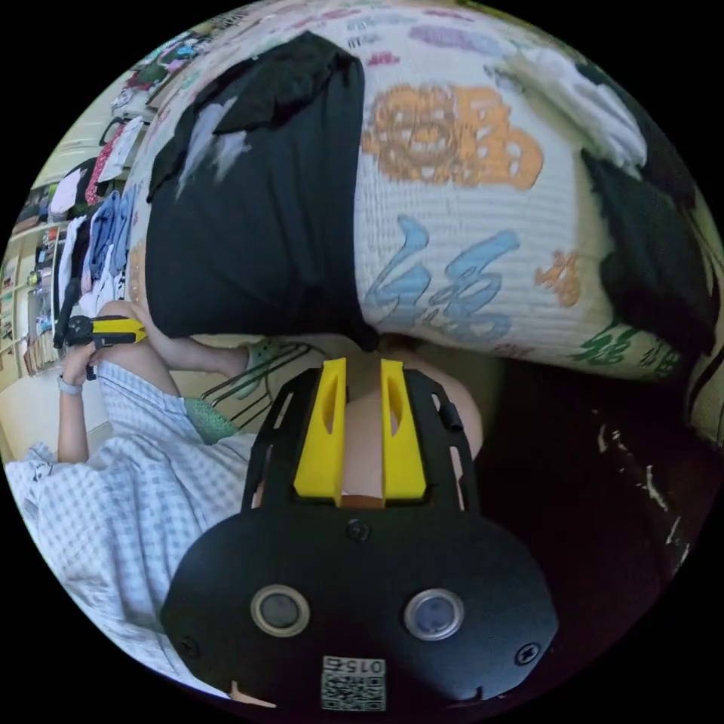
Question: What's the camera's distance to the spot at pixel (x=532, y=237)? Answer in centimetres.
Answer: 13.3

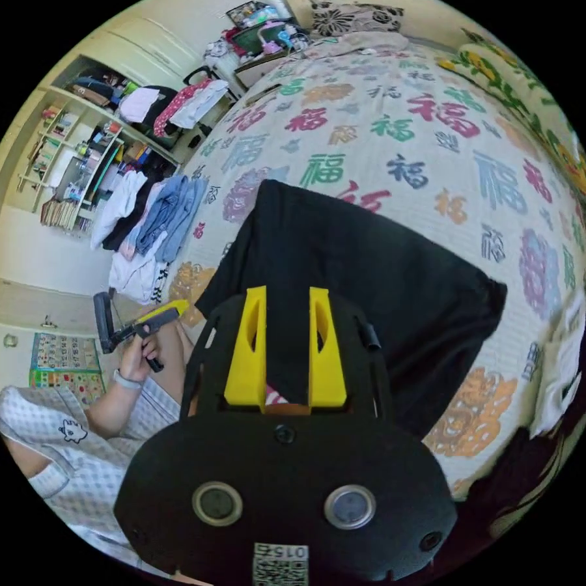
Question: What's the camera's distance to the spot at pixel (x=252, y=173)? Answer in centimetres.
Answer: 41.6

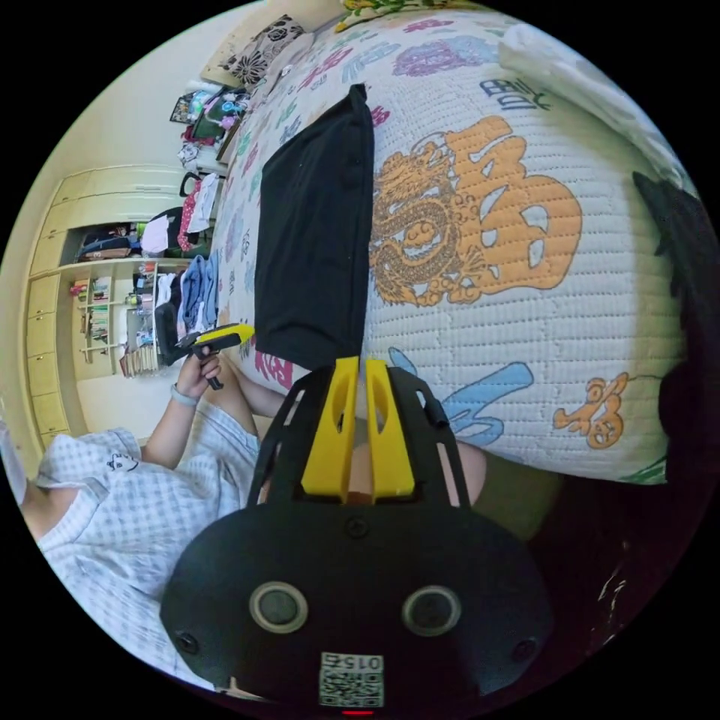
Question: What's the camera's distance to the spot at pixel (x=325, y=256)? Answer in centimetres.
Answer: 21.1

